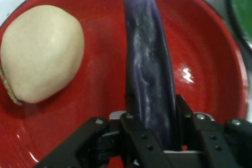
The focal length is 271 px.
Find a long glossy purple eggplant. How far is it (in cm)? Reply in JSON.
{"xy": [147, 55], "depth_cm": 17.5}
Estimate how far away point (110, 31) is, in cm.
29.2
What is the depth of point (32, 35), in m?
0.226
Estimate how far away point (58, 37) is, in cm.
22.5
